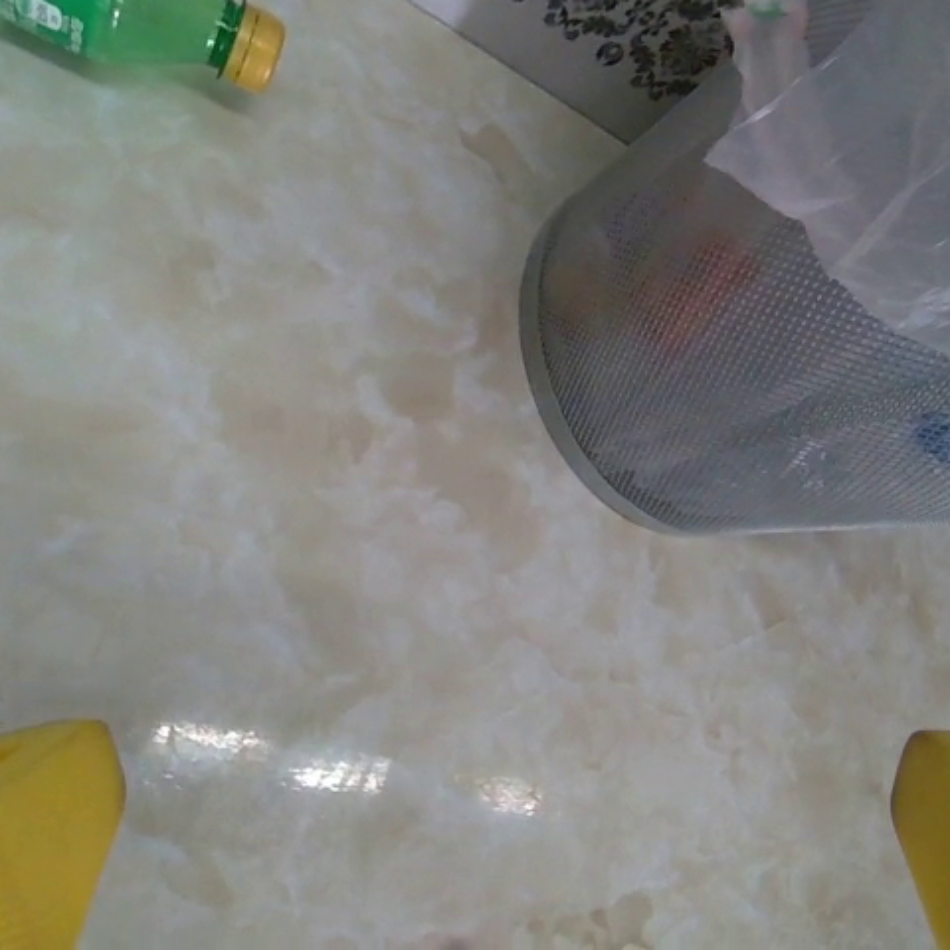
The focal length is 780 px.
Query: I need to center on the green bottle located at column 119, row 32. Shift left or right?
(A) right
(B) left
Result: (B)
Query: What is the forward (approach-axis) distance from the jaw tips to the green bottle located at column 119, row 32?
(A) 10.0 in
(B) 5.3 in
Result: (A)
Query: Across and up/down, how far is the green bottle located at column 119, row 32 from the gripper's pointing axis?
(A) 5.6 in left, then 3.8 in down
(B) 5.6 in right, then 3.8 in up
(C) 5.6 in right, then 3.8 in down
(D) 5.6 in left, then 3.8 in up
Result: (D)
